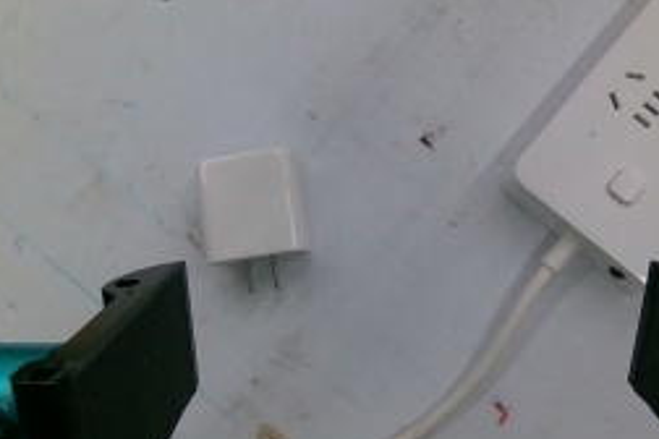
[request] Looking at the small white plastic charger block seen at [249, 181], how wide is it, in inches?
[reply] 1.8 in
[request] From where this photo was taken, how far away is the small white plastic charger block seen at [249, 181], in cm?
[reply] 25.9 cm
